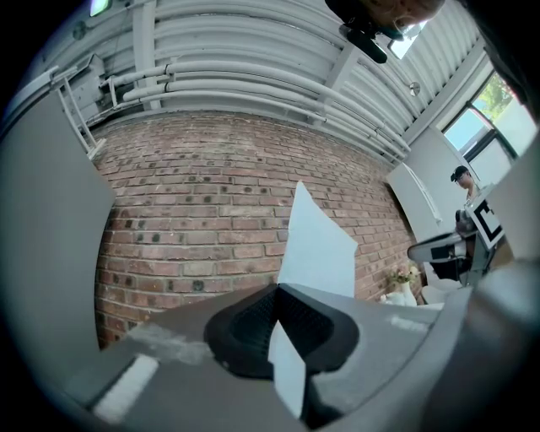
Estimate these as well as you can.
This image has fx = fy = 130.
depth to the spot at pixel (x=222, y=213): 50.1cm
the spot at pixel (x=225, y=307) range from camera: 6.2cm
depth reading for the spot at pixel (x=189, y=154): 58.8cm
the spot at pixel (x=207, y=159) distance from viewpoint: 60.5cm
